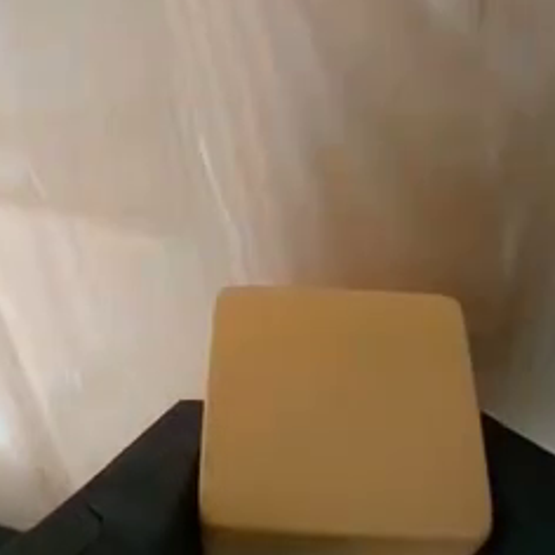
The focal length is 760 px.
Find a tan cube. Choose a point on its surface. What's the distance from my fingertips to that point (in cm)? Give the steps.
Where the fingertips would meet: pixel (312, 446), depth ≈ 11.0 cm
Tan cube: pixel (342, 473), depth ≈ 7.7 cm
Ahead = object depth - fingertip depth = 7.7 - 11.0 = -3.3 cm
Right of the fingertips ≈ 0.0 cm
Down from the fingertips ≈ -0.3 cm
Total distance = √(ahead² + right² + down²) = √((-3.3)² + 0.0² + (-0.3)²) = 3.3 cm
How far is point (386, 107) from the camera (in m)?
0.09
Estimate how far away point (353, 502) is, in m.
0.08
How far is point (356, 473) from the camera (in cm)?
7.7
